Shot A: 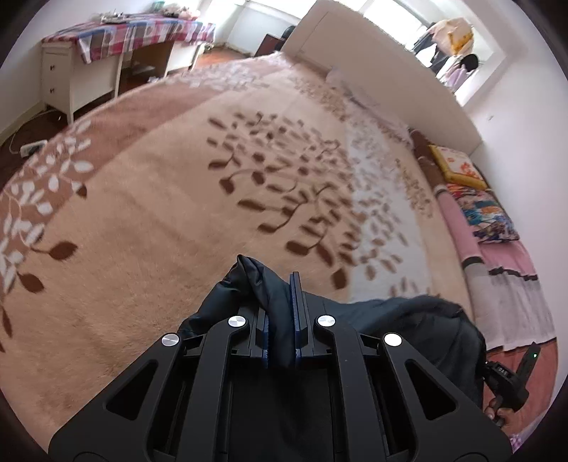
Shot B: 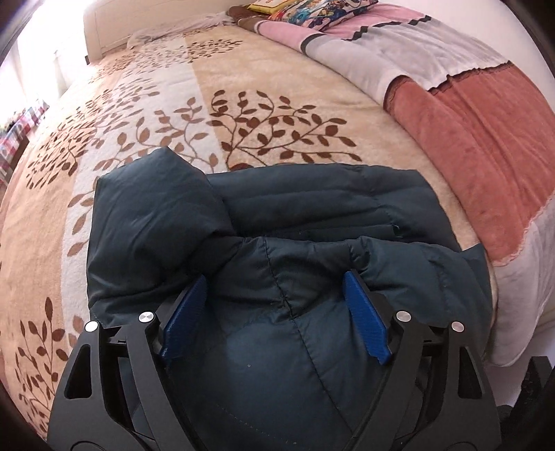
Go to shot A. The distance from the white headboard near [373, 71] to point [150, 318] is 1.671 m.
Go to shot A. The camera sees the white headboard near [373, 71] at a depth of 1.088 m.
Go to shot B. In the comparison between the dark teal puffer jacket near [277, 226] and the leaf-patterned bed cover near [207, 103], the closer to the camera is the dark teal puffer jacket.
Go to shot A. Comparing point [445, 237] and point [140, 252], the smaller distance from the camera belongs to point [140, 252].
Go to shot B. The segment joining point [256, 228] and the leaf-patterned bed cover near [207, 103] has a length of 0.287 m.
